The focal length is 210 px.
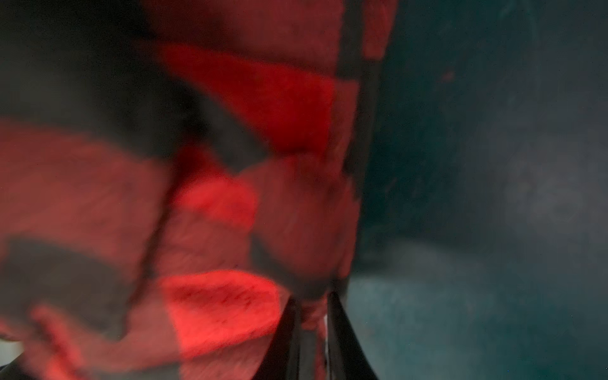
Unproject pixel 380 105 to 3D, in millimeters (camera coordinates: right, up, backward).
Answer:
(22, 22, -64)

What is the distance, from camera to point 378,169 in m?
0.073

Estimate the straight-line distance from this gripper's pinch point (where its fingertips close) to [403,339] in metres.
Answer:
0.062

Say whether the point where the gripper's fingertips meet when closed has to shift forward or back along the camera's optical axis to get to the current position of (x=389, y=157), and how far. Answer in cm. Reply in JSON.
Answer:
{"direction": "back", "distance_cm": 2.4}

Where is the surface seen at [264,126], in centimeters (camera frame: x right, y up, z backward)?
(-1.4, 1.7, -6.8)

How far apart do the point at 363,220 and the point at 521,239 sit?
2.03 inches

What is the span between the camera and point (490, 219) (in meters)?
0.071

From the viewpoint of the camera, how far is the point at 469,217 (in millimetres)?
73

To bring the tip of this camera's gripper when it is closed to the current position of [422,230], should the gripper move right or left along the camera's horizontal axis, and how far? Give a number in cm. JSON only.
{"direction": "right", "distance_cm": 4.4}

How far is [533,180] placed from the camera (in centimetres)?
6.2

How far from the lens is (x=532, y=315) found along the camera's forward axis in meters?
0.084

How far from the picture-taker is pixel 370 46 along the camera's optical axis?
0.058 m

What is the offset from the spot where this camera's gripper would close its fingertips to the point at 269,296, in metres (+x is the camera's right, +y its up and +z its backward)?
(-0.017, 0.002, -0.003)

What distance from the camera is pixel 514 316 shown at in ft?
0.285

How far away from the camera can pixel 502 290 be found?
83mm

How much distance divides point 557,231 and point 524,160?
27 mm

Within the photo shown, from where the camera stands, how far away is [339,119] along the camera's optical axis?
0.068 metres

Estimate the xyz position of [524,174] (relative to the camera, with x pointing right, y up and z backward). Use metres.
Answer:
(0.064, 0.003, -0.062)

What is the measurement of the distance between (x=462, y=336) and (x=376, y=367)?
61 mm

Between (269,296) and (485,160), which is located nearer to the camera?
(485,160)

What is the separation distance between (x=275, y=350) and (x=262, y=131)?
6.6 centimetres

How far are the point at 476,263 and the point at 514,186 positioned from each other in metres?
0.031

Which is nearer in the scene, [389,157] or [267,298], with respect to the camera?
[389,157]

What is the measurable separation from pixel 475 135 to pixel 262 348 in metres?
0.125
